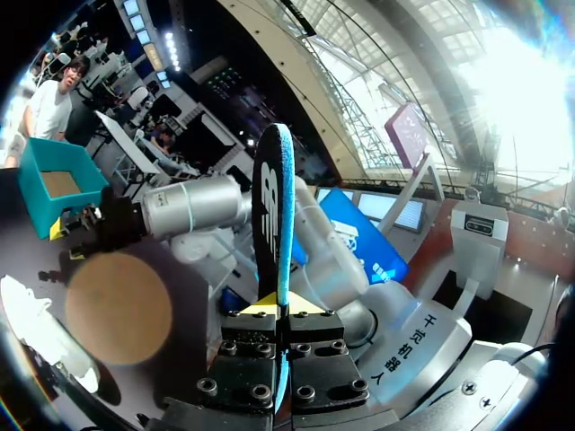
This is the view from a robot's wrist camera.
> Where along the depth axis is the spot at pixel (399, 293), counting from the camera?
45 centimetres.
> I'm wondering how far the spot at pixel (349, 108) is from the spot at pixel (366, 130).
87 centimetres.
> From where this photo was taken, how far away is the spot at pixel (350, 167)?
587 centimetres.
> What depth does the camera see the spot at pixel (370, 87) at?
394 centimetres.
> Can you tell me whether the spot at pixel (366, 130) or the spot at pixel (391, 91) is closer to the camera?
The spot at pixel (391, 91).
